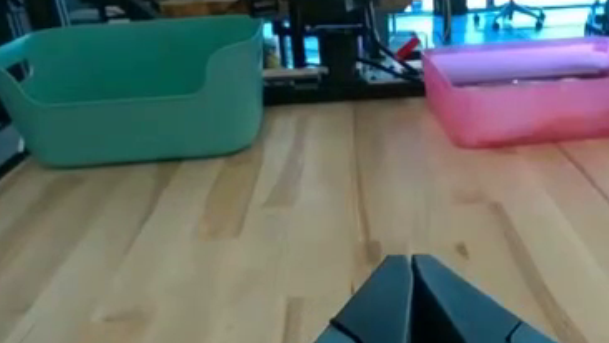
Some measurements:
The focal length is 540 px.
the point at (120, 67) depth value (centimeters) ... 71.3
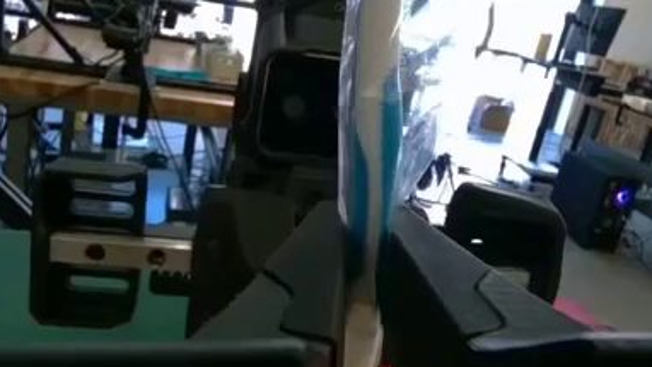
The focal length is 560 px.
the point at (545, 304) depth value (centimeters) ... 6.9
